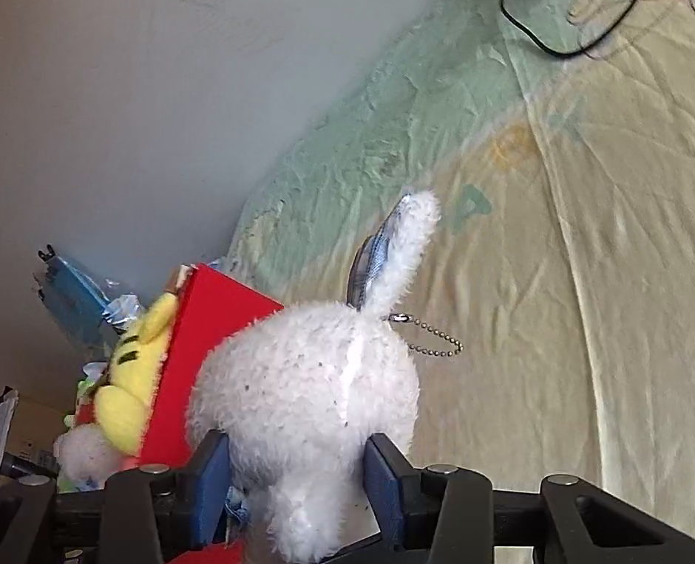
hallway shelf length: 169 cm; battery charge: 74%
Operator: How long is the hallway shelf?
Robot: The hallway shelf is 169 cm long.
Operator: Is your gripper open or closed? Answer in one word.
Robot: Open
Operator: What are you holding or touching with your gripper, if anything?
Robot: I have a fluffy white plush toy between my gripper's jaws.
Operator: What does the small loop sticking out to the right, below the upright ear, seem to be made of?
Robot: Small metal beads
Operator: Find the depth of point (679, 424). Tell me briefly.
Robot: Maybe 178 mm.
